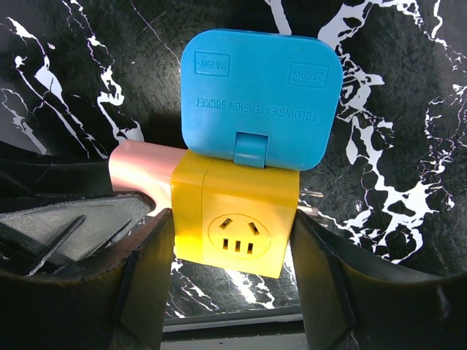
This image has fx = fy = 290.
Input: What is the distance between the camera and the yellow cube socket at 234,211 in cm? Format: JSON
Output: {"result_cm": 13.1}
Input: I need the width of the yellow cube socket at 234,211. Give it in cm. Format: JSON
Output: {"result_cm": 5.6}
